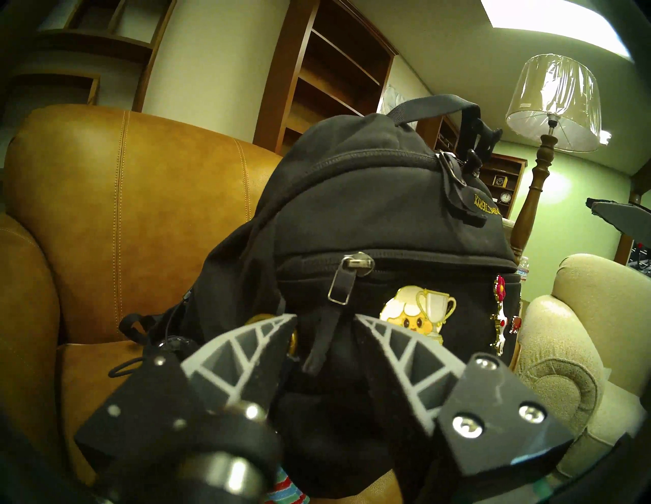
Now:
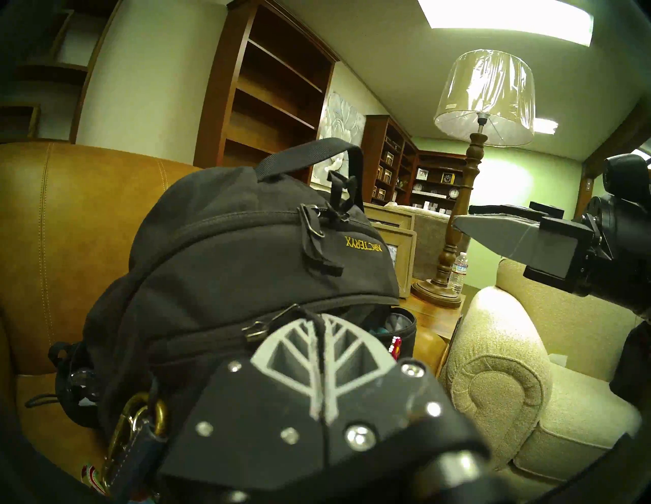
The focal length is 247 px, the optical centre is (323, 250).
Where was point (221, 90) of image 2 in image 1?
[283, 78]
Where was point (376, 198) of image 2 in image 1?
hidden
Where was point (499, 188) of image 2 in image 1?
[552, 196]
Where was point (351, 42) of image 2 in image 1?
[410, 36]
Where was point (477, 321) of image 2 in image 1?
[541, 326]
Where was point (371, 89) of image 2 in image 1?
[426, 85]
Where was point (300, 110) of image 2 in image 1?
[356, 102]
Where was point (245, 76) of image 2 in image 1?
[305, 65]
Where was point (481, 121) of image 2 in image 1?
[552, 123]
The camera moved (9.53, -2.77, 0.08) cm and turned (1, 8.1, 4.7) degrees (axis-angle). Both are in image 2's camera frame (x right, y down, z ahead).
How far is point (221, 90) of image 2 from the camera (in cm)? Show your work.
In image 1: (283, 78)
Lens distortion: too large to triangulate
Estimated depth ≈ 141.4 cm
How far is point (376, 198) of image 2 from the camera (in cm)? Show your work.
In image 1: hidden, so can't triangulate
Estimated depth ≈ 344.4 cm
